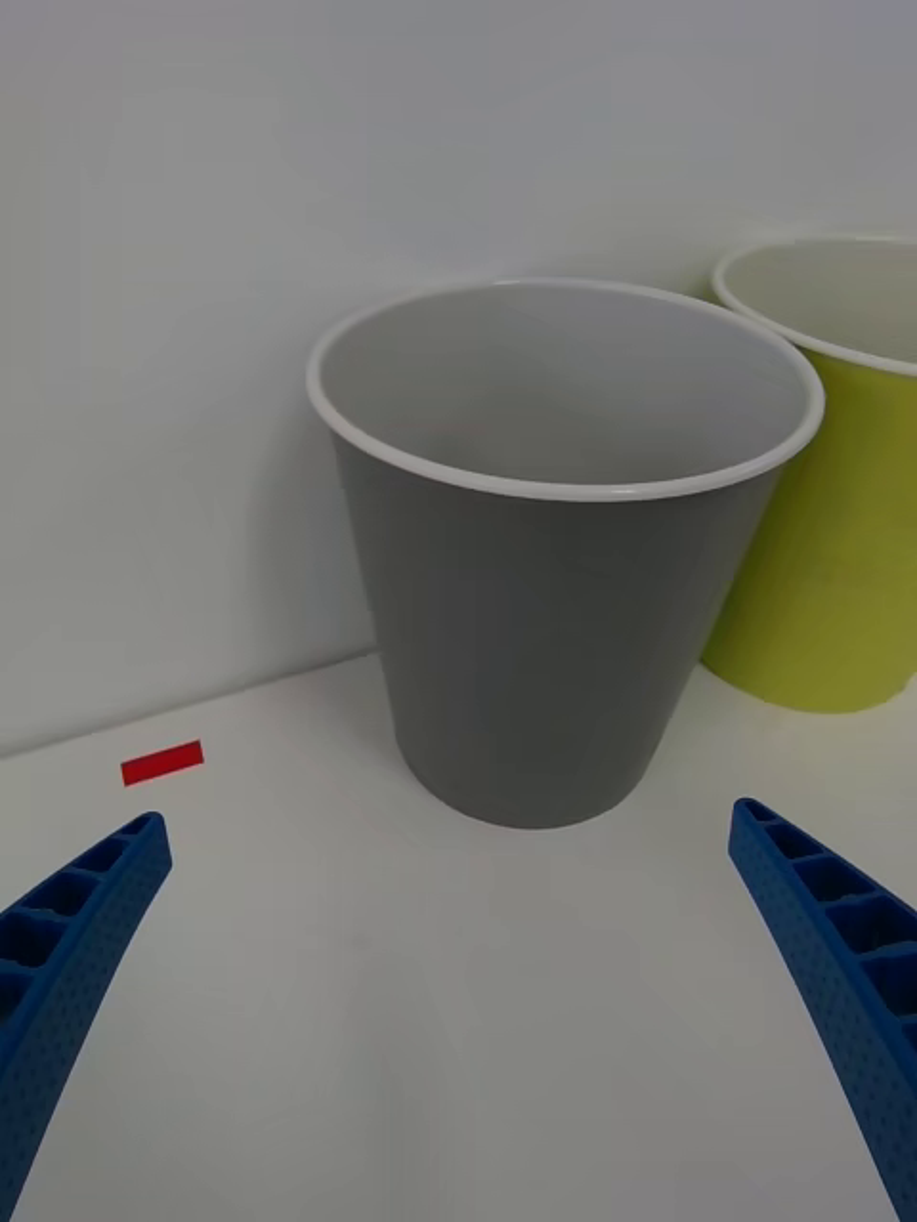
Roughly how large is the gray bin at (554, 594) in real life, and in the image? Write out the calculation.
Actual size ≈ 26.0 cm
Edges: (395, 727), (618, 286)
Size in the image = √((618 - 395)² + (727 - 286)²) = 494 px
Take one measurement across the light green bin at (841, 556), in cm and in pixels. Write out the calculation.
Actual size ≈ 28.6 cm
Edges: (810, 239), (810, 713)
Size in the image = 713 - 239 = 474 px
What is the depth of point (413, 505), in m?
0.266
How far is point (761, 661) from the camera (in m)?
0.456
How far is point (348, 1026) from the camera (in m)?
0.330
